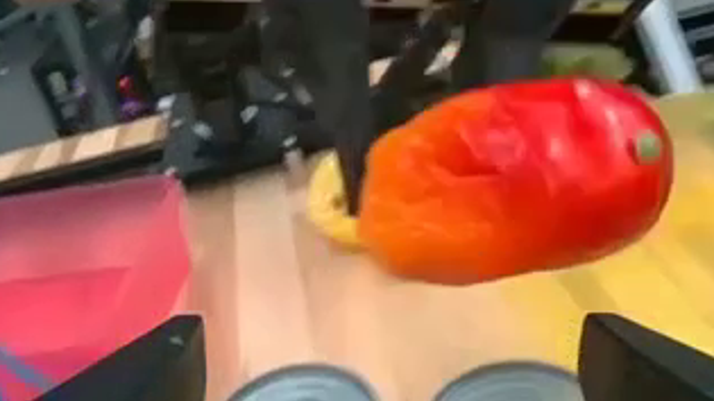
point (211, 94) z distance from camera	63.8cm
distance between point (295, 41) and point (64, 243)	39.4cm
depth of point (64, 243)	57.3cm
sensor-to-point (692, 363) distance	8.7cm
further back: point (166, 186) or point (44, 73)	point (44, 73)
